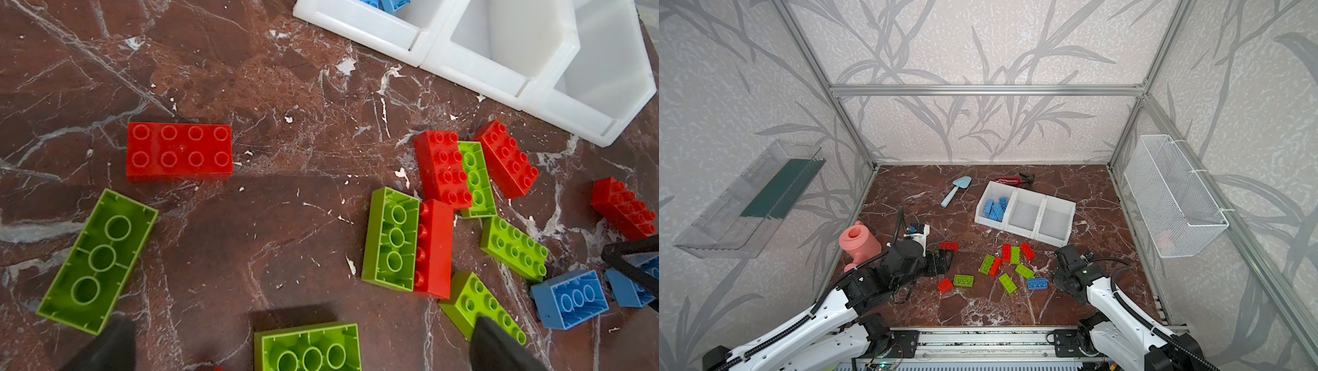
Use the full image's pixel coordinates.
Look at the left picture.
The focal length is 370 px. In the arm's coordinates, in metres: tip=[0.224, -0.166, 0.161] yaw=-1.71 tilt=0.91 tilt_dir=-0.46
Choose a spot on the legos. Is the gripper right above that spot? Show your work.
Legos: pixel (180, 148)
Where the gripper would land: (203, 314)
Error right in the picture ≈ -0.025 m
Error up in the picture ≈ 0.090 m
Picture right, in the arm's axes = (cos(yaw), sin(yaw)) = (cos(-1.71), sin(-1.71)) = (-0.139, -0.990)
Picture up, in the arm's axes = (-sin(yaw), cos(yaw)) = (0.990, -0.139)
Move = error right × picture right + error up × picture up = -0.025 × (-0.139, -0.990) + 0.090 × (0.990, -0.139) = (0.093, 0.012) m
Goal = tip + move = (0.224, -0.166) + (0.093, 0.012) = (0.317, -0.154) m
Distance to move = √(0.093² + 0.012²) = 0.094 m
Lined up (within 0.02 m)? 0.094 ≥ 0.02, so no
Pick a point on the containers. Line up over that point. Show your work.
Containers: pixel (358, 30)
Where the gripper would land: (203, 314)
Error right in the picture ≈ 0.101 m
Error up in the picture ≈ 0.194 m
Picture right, in the arm's axes = (cos(yaw), sin(yaw)) = (cos(-1.71), sin(-1.71)) = (-0.139, -0.990)
Picture up, in the arm's axes = (-sin(yaw), cos(yaw)) = (0.990, -0.139)
Move = error right × picture right + error up × picture up = 0.101 × (-0.139, -0.990) + 0.194 × (0.990, -0.139) = (0.178, -0.127) m
Goal = tip + move = (0.224, -0.166) + (0.178, -0.127) = (0.402, -0.293) m
Distance to move = √(0.178² + (-0.127)²) = 0.219 m
Already lined up (within 0.02 m)? 0.219 ≥ 0.02, so no
